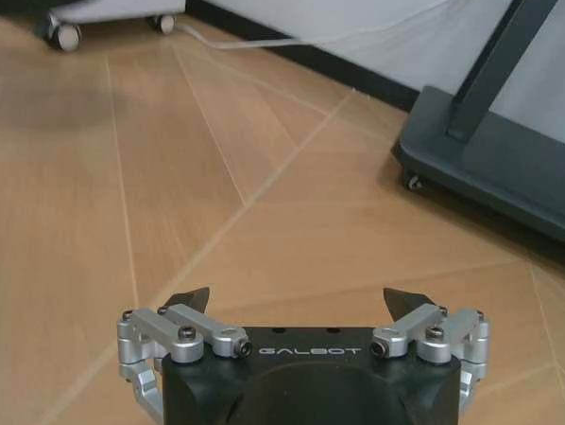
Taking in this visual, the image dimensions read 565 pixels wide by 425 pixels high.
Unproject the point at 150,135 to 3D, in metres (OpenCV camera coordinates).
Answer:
(-0.187, -0.109, 0.522)

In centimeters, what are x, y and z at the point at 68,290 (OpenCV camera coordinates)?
(-17.9, 6.5, 30.7)

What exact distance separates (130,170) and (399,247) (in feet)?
1.165

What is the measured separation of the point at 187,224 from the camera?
40.8cm

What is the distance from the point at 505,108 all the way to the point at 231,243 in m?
0.774

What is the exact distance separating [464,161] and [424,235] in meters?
0.135

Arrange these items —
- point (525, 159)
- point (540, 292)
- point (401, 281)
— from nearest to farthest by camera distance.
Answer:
point (401, 281) < point (540, 292) < point (525, 159)

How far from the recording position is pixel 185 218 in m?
0.416

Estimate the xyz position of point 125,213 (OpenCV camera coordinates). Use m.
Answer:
(-0.168, 0.001, 0.393)

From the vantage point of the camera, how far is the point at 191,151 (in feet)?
1.707

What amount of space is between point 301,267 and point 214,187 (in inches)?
6.16

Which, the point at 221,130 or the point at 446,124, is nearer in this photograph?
the point at 221,130

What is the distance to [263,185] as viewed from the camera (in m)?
0.509

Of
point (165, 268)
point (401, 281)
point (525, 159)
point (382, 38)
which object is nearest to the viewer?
point (165, 268)

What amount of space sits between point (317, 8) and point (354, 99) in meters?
0.242

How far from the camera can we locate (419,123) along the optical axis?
62.6cm

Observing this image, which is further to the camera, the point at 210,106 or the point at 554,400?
the point at 210,106

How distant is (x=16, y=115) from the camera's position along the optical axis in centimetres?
46.8

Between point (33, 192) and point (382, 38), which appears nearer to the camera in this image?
point (33, 192)

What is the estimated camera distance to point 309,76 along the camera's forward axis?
937 mm

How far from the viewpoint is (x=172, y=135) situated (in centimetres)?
53.9

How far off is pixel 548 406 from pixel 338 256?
0.249m

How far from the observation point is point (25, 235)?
336mm
